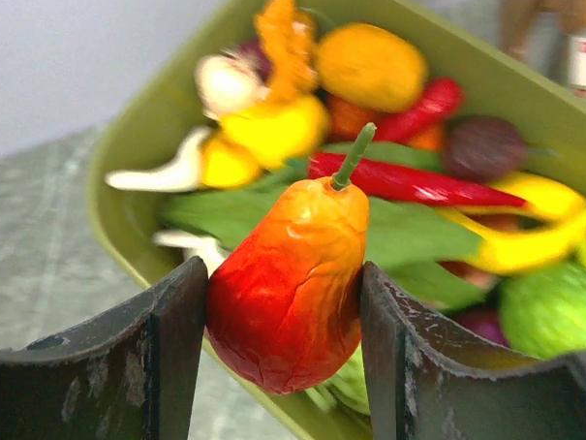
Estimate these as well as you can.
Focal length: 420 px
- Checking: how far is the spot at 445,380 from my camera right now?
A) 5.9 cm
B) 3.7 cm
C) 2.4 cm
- A
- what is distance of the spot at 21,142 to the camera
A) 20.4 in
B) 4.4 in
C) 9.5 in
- A
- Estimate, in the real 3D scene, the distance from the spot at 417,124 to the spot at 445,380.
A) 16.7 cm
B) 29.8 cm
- B
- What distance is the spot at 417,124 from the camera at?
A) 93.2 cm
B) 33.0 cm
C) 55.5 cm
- B
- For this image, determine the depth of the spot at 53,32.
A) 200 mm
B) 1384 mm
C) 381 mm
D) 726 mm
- C
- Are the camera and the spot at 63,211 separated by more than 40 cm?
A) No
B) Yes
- B
